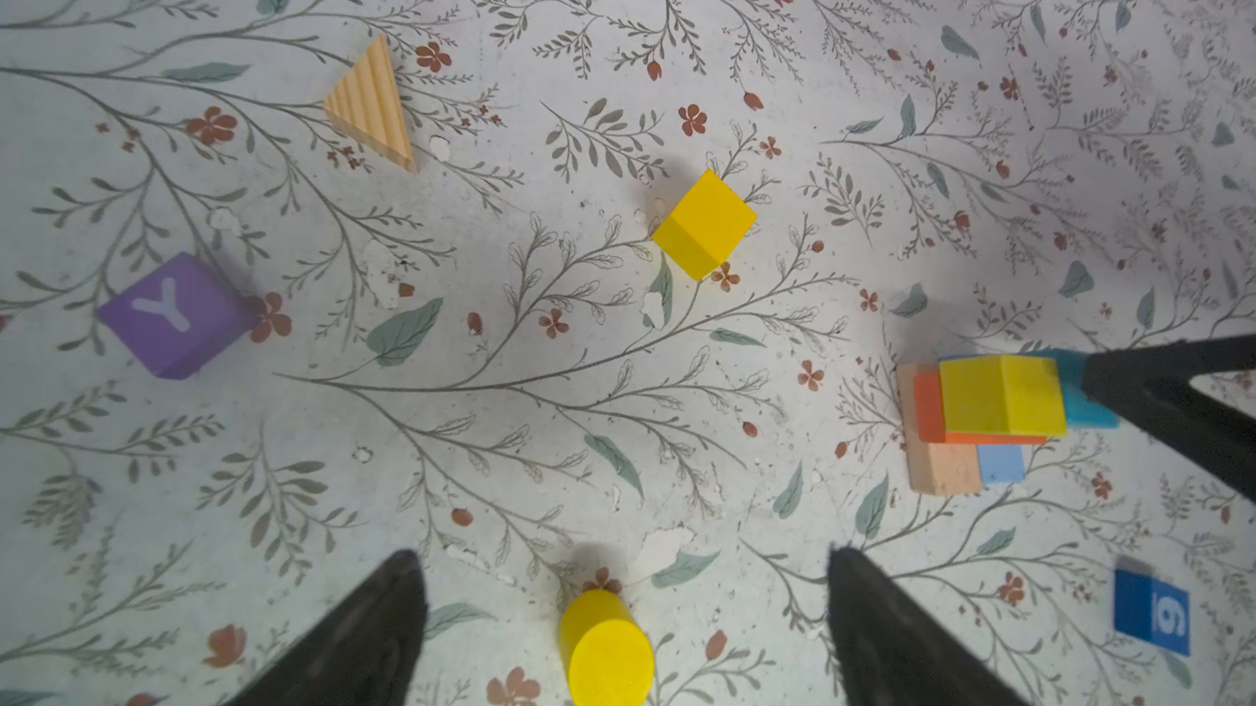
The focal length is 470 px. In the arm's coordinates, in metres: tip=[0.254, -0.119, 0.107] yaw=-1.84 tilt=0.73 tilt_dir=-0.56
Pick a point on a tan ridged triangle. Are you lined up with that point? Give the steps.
Tan ridged triangle: pixel (365, 112)
Where the gripper would land if lowered straight down: (563, 499)
Offset right in the picture: about -0.084 m
Offset up in the picture: about 0.143 m
Picture right, in the arm's axes = (cos(yaw), sin(yaw)) = (cos(-1.84), sin(-1.84)) = (-0.266, -0.964)
Picture up, in the arm's axes = (-sin(yaw), cos(yaw)) = (0.964, -0.266)
Move = offset right * picture right + offset up * picture up = -0.084 * (-0.266, -0.964) + 0.143 * (0.964, -0.266) = (0.160, 0.043) m
Target = tip + move = (0.254, -0.119) + (0.160, 0.043) = (0.414, -0.076) m
Distance to move = sqrt(0.160^2 + 0.043^2) = 0.166 m
Lined up (within 0.02 m)? 0.166 >= 0.02, so no
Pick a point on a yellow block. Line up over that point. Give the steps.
Yellow block: pixel (602, 641)
Where the gripper would land if lowered straight down: (563, 499)
Offset right in the picture: about 0.012 m
Offset up in the picture: about -0.039 m
Picture right, in the arm's axes = (cos(yaw), sin(yaw)) = (cos(-1.84), sin(-1.84)) = (-0.266, -0.964)
Picture up, in the arm's axes = (-sin(yaw), cos(yaw)) = (0.964, -0.266)
Move = offset right * picture right + offset up * picture up = 0.012 * (-0.266, -0.964) + (-0.039) * (0.964, -0.266) = (-0.041, -0.001) m
Target = tip + move = (0.254, -0.119) + (-0.041, -0.001) = (0.213, -0.120) m
Distance to move = sqrt((-0.041)^2 + (-0.001)^2) = 0.041 m
Lined up before the move (within 0.02 m)? 0.041 >= 0.02, so no
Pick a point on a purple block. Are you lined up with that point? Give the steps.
Purple block: pixel (178, 316)
Where the gripper would land if lowered straight down: (563, 499)
Offset right in the picture: about -0.133 m
Offset up in the picture: about 0.062 m
Picture right, in the arm's axes = (cos(yaw), sin(yaw)) = (cos(-1.84), sin(-1.84)) = (-0.266, -0.964)
Picture up, in the arm's axes = (-sin(yaw), cos(yaw)) = (0.964, -0.266)
Move = offset right * picture right + offset up * picture up = -0.133 * (-0.266, -0.964) + 0.062 * (0.964, -0.266) = (0.095, 0.112) m
Target = tip + move = (0.254, -0.119) + (0.095, 0.112) = (0.349, -0.007) m
Distance to move = sqrt(0.095^2 + 0.112^2) = 0.147 m
Lined up (within 0.02 m)? 0.147 >= 0.02, so no
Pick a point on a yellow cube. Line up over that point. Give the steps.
Yellow cube: pixel (709, 220)
Where the gripper would land if lowered straight down: (563, 499)
Offset right in the picture: about 0.056 m
Offset up in the picture: about 0.108 m
Picture right, in the arm's axes = (cos(yaw), sin(yaw)) = (cos(-1.84), sin(-1.84)) = (-0.266, -0.964)
Picture up, in the arm's axes = (-sin(yaw), cos(yaw)) = (0.964, -0.266)
Move = offset right * picture right + offset up * picture up = 0.056 * (-0.266, -0.964) + 0.108 * (0.964, -0.266) = (0.089, -0.083) m
Target = tip + move = (0.254, -0.119) + (0.089, -0.083) = (0.343, -0.202) m
Distance to move = sqrt(0.089^2 + (-0.083)^2) = 0.122 m
Lined up before the move (within 0.02 m)? 0.122 >= 0.02, so no
